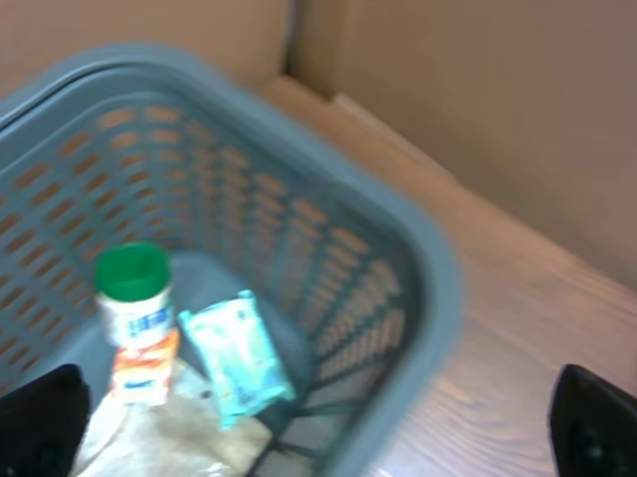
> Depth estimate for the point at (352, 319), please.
Depth: 35.5 centimeters.
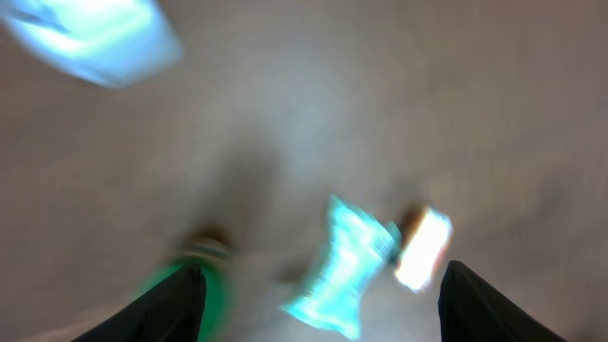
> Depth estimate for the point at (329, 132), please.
Depth: 32.1 centimeters.
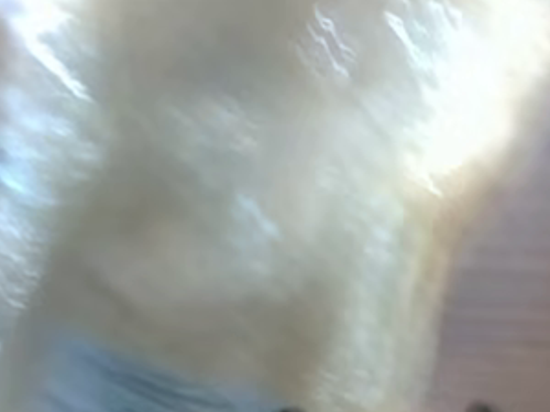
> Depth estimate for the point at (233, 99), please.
Depth: 18.2 centimeters.
